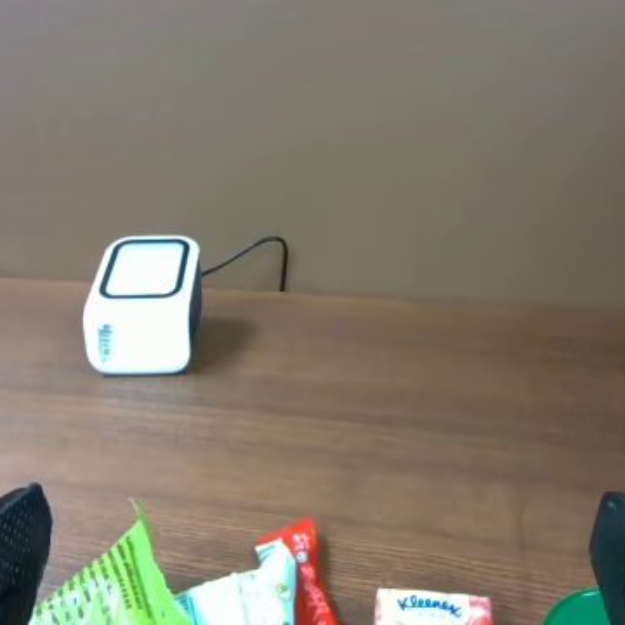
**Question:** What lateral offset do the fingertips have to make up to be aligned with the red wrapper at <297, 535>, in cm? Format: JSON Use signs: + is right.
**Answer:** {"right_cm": -1.4}

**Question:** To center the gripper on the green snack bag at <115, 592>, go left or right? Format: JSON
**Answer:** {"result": "left"}

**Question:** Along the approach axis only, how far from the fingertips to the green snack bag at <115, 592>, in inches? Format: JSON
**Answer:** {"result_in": 4.1}

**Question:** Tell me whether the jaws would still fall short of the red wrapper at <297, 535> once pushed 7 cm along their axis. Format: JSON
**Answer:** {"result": true}

